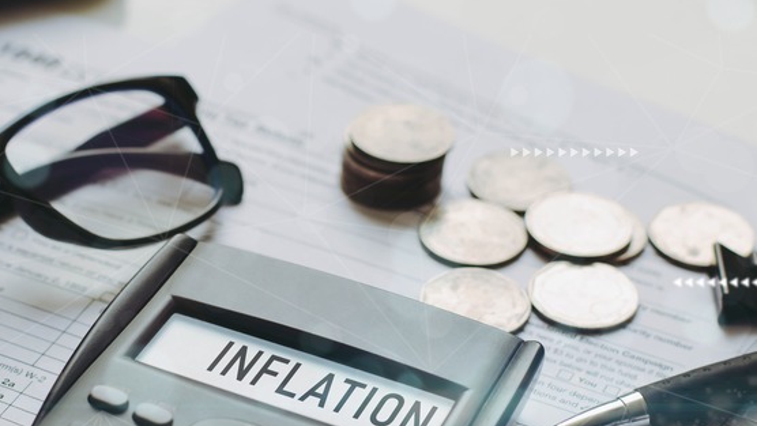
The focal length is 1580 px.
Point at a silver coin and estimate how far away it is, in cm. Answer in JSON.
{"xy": [473, 233], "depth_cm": 37.7}
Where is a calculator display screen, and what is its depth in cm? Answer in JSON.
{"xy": [297, 381], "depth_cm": 31.5}
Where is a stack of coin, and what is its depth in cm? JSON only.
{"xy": [395, 155], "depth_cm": 38.3}
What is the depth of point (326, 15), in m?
0.455
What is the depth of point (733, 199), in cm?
38.4
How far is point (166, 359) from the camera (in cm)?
31.8
